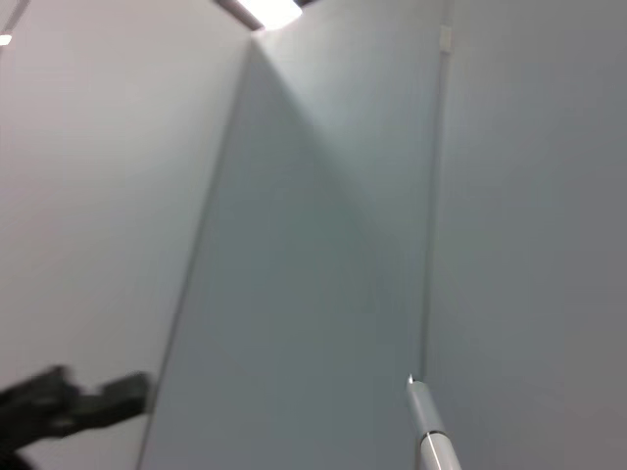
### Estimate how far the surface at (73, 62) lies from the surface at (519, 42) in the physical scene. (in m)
Around 0.614 m.

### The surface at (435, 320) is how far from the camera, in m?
It's roughly 0.578 m from the lens.

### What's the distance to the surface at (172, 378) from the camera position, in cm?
Looks like 80.4 cm.

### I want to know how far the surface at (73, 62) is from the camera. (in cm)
The camera is 86.8 cm from the surface at (73, 62).

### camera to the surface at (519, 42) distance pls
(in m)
Looks like 0.655 m.

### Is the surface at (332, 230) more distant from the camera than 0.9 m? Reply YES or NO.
NO

